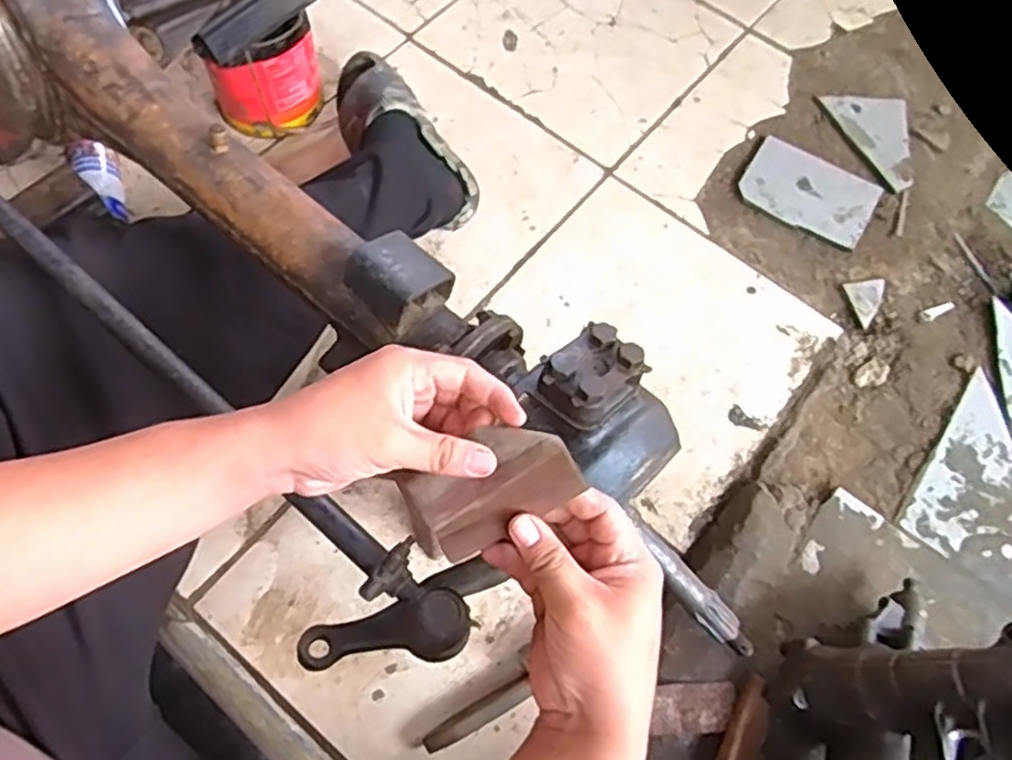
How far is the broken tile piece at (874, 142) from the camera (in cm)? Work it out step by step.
Endpoints: (822, 95), (903, 191)
Actual size ≈ 19.5 cm
Apparent size = √((903 - 822)² + (191 - 95)²) = 126 px
Focal length ≈ 720 px
Distance from the camera = focal length · actual size / apparent size = 720 · 19.5 / 126 = 111.4 cm
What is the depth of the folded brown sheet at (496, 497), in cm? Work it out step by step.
Endpoints: (411, 526), (565, 444)
Actual size ≈ 10.4 cm
Apparent size = √((565 - 411)² + (526 - 444)²) = 174 px
Distance from the camera = focal length · actual size / apparent size = 720 · 10.4 / 174 = 43.0 cm
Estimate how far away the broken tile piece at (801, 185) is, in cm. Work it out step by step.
Endpoints: (748, 164), (870, 221)
Actual size ≈ 20.1 cm
Apparent size = √((870 - 748)² + (221 - 164)²) = 135 px
Distance from the camera = focal length · actual size / apparent size = 720 · 20.1 / 135 = 107.2 cm
